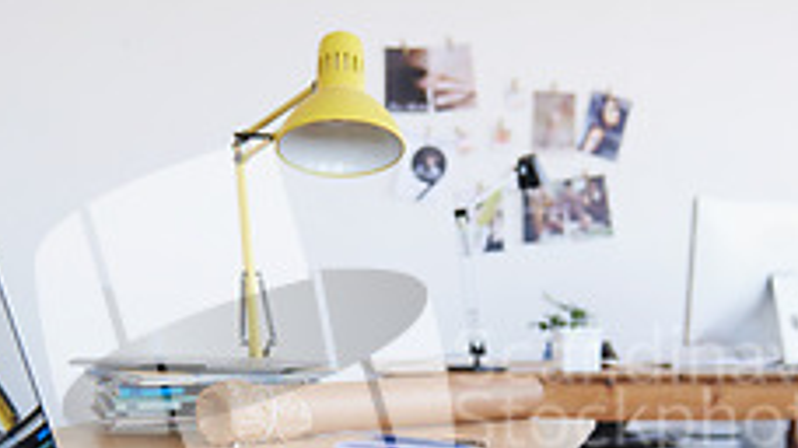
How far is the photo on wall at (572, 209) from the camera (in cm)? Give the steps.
Edge pixels: (521, 209), (611, 209)
Physical size ≈ 36.7 cm
Size in pixels = 611 - 521 = 90 px
Focal length ≈ 1180 px
Depth = focal length · physical size / size in pixels = 1180 · 36.7 / 90 = 481.2 cm
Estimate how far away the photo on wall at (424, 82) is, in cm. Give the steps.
Edge pixels: (383, 77), (475, 77)
Physical size ≈ 36.8 cm
Size in pixels = 475 - 383 = 92 px
Depth = focal length · physical size / size in pixels = 1180 · 36.8 / 92 = 472.0 cm
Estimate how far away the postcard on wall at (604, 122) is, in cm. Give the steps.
Edge pixels: (612, 93), (597, 158)
Physical size ≈ 27.6 cm
Size in pixels = √((612 - 597)² + (158 - 93)²) = 67 px
Depth = focal length · physical size / size in pixels = 1180 · 27.6 / 67 = 486.1 cm
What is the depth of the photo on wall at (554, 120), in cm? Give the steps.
Edge pixels: (554, 89), (554, 150)
Physical size ≈ 24.8 cm
Size in pixels = 150 - 89 = 61 px
Depth = focal length · physical size / size in pixels = 1180 · 24.8 / 61 = 479.7 cm
